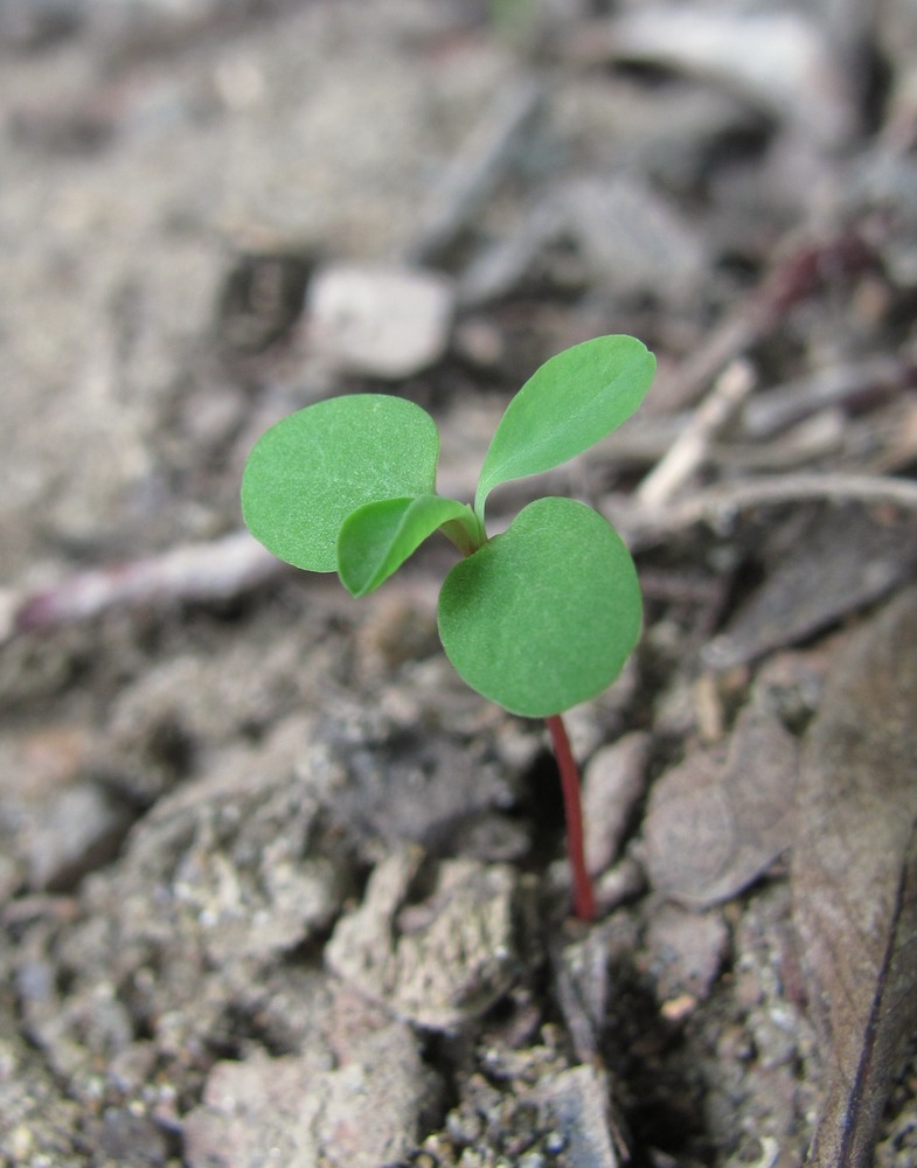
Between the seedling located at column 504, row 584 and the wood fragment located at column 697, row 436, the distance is 0.04 meters.
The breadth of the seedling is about 0.02 meters.
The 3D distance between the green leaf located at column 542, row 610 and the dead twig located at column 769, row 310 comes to 0.06 meters.
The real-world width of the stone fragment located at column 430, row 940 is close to 0.01 meters.
